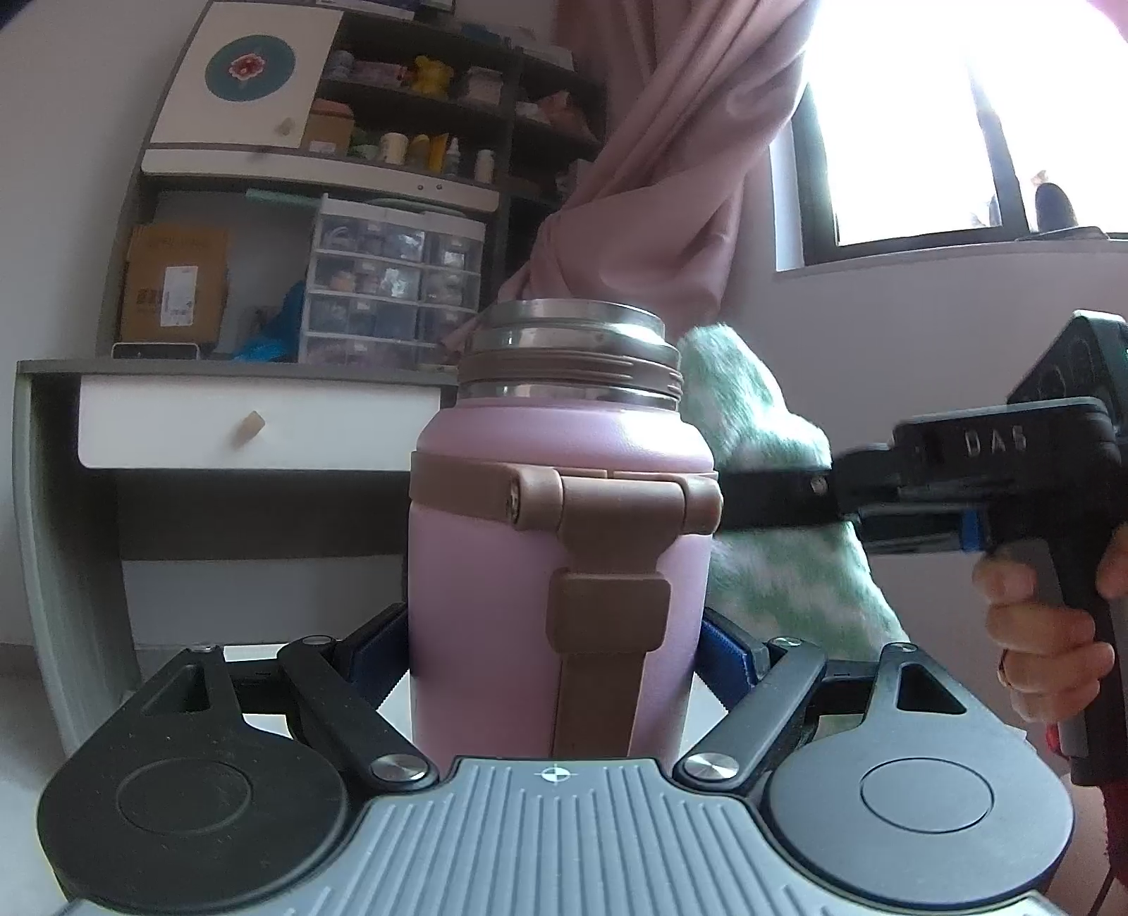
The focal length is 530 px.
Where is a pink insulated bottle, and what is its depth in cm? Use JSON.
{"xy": [565, 497], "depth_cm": 8.9}
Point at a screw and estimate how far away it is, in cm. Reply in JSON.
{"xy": [710, 768], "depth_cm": 6.2}
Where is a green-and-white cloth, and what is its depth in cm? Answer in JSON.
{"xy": [801, 583], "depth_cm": 17.7}
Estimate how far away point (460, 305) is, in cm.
106.8
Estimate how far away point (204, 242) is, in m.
0.828
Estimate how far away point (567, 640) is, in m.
0.091
